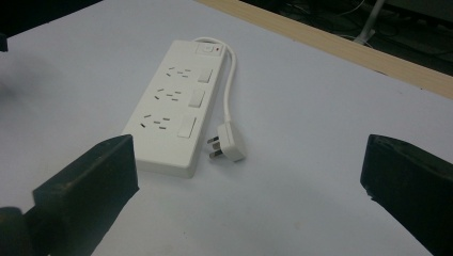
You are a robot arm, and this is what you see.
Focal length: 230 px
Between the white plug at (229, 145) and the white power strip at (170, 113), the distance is 0.09 metres.
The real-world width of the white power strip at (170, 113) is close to 0.09 metres.
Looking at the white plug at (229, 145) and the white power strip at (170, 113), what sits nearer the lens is the white plug.
